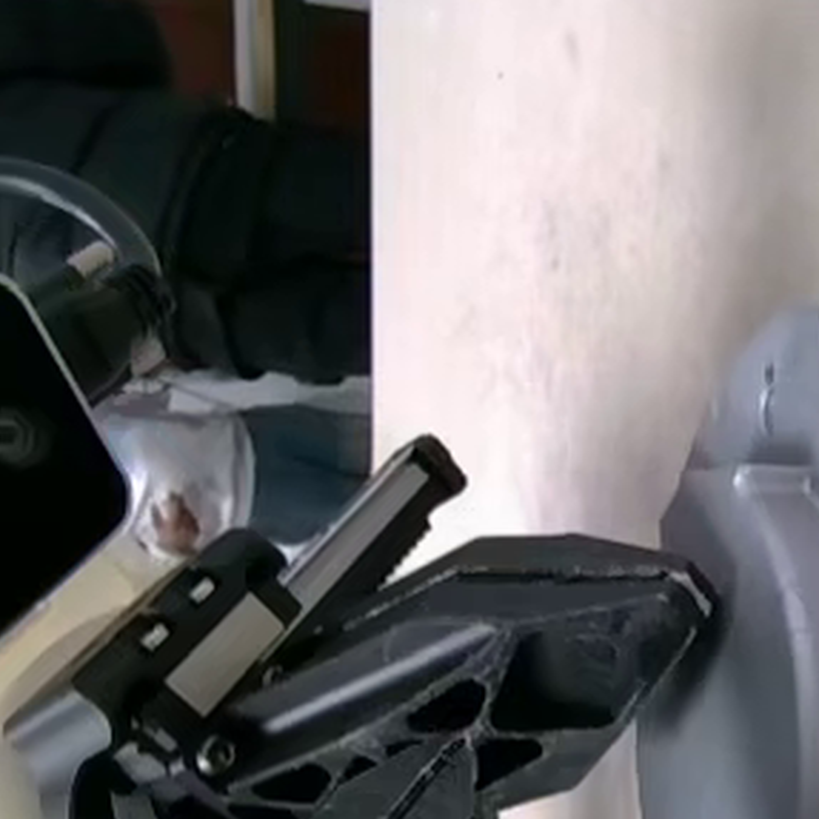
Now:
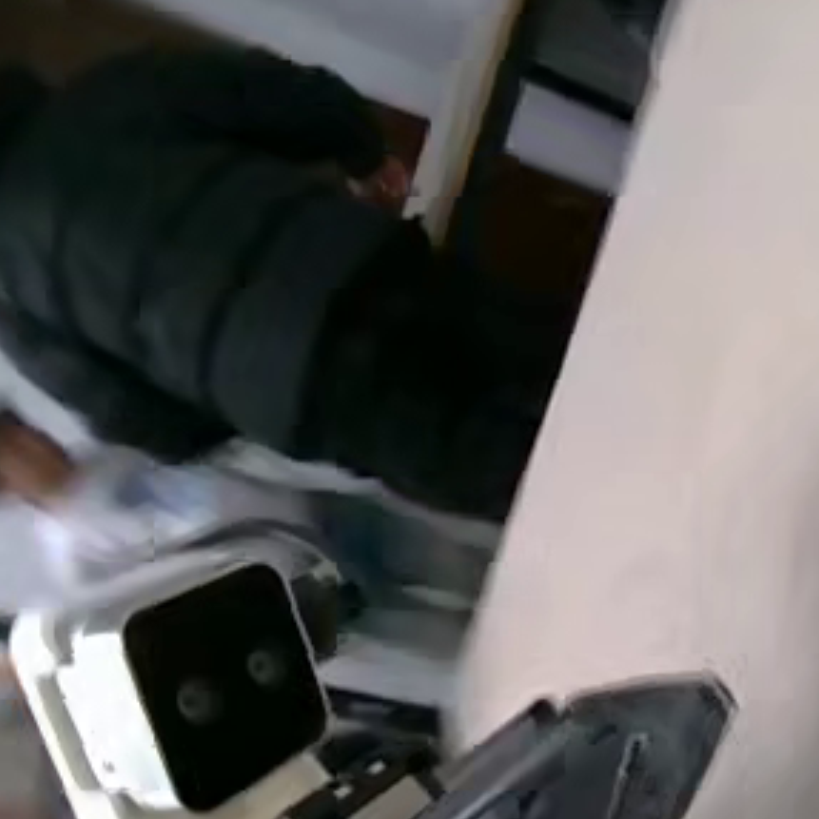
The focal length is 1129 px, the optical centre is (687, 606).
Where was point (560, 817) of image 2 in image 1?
on the gripper
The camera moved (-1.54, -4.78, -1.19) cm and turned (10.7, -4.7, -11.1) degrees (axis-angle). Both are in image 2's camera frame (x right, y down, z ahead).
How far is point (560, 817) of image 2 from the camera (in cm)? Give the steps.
In image 1: it moves with the camera, so can't triangulate
Depth ≈ 8.3 cm
